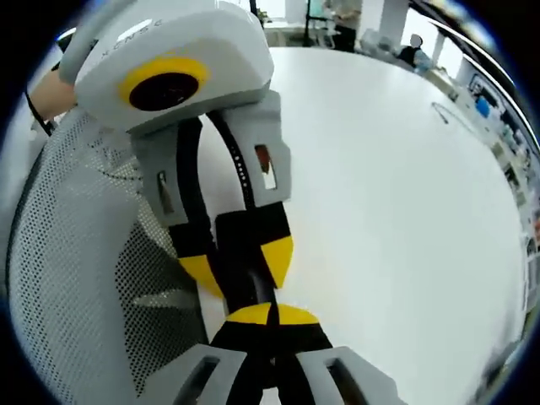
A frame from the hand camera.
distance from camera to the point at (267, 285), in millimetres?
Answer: The depth is 124 millimetres.
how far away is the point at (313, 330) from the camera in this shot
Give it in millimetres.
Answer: Roughly 69 millimetres from the viewpoint.
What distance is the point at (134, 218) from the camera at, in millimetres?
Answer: 147 millimetres or so.
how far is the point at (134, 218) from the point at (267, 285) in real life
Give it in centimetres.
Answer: roughly 15.0 centimetres
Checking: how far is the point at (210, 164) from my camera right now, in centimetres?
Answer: 19.0 centimetres.
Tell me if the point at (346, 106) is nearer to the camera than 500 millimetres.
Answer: Yes.
